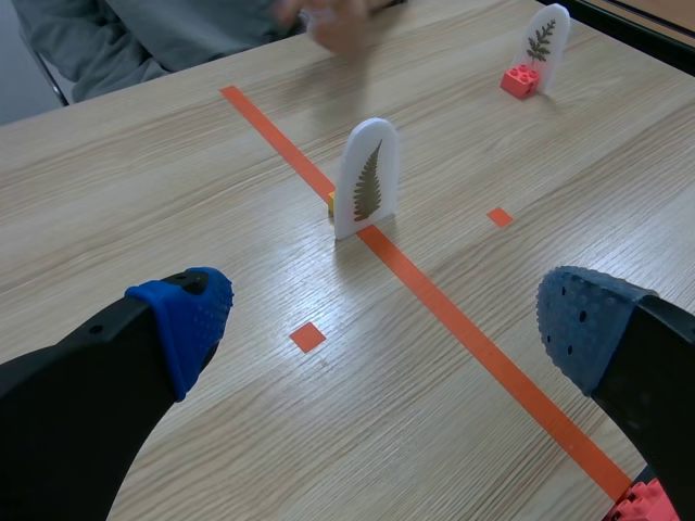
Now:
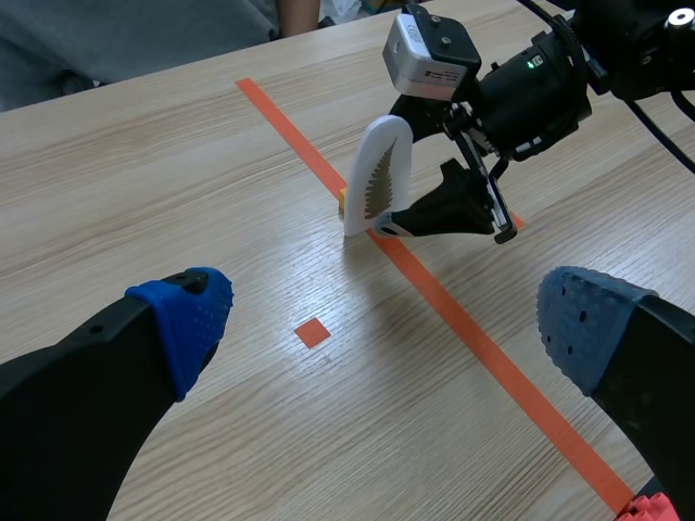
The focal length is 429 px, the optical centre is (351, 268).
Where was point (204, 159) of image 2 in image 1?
[192, 168]
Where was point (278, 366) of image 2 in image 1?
[275, 372]
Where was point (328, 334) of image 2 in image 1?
[323, 338]
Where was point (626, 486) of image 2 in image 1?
[623, 473]
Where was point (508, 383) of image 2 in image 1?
[504, 378]
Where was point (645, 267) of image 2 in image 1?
[633, 256]
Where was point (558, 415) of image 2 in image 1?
[554, 406]
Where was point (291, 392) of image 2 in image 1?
[289, 397]
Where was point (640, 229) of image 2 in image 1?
[627, 218]
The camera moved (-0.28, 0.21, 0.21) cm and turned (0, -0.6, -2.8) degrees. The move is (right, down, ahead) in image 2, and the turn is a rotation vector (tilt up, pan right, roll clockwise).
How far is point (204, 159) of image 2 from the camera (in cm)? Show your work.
In image 1: (192, 168)
Lens distortion: small
Without the rotation = (192, 168) rotated by (0, 0.6, 2.8) degrees = (202, 161)
Disparity in x = 202 − 204 = -2 px, too small to triangulate
Depth ≈ 40.8 cm
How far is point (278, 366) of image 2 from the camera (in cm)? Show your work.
In image 1: (275, 372)
Lens distortion: small
Without the rotation = (275, 372) rotated by (0, 0.6, 2.8) degrees = (275, 368)
Disparity in x = 275 − 278 = -3 px, too small to triangulate
Depth ≈ 29.9 cm
